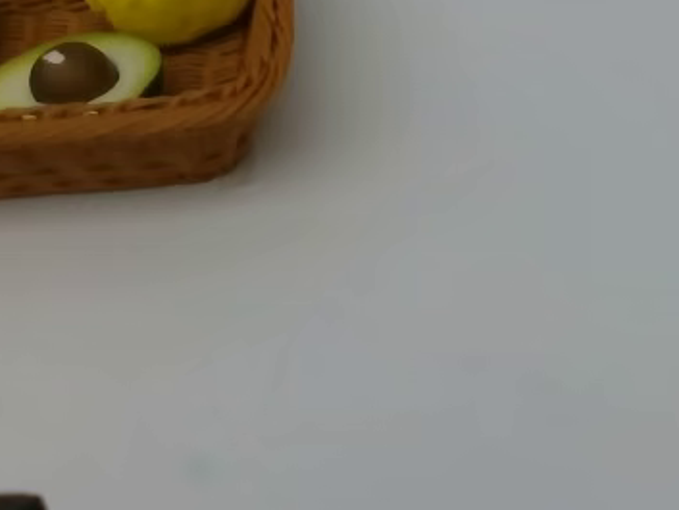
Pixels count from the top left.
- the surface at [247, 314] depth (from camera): 20 inches.
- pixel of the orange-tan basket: [39, 133]
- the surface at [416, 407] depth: 18 inches.
